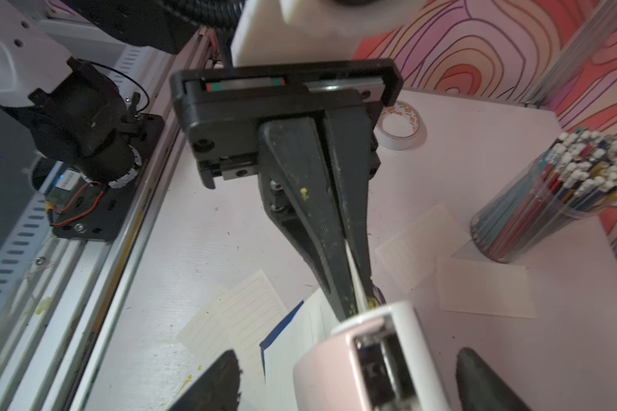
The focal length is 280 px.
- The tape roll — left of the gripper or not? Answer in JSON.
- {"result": false}
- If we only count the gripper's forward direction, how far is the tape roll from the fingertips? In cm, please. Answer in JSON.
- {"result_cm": 42.2}
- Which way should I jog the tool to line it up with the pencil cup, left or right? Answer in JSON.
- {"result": "right"}
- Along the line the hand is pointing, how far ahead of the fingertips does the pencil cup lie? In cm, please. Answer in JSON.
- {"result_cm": 24.6}
